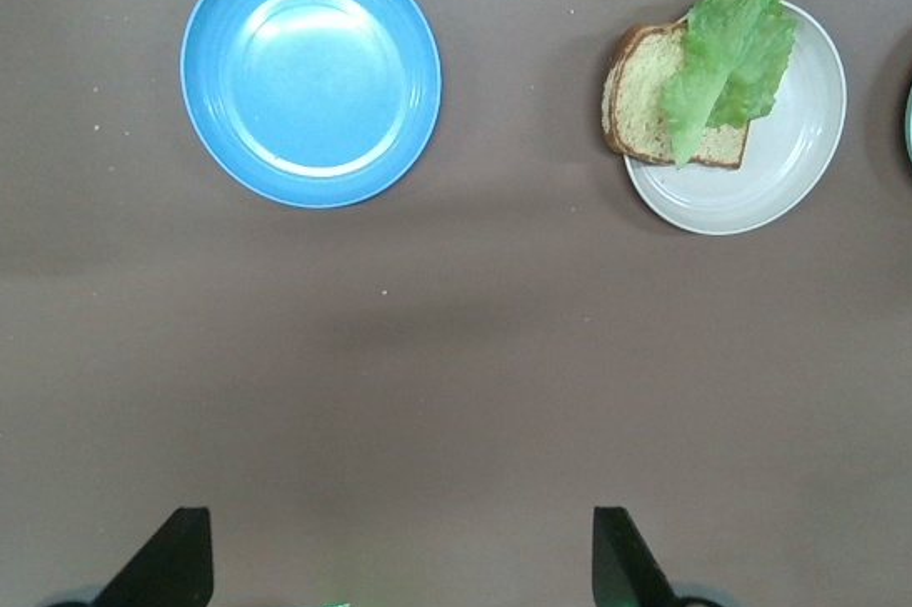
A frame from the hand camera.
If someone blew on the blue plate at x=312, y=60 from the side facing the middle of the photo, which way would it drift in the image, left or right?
left
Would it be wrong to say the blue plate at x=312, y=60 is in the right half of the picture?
yes
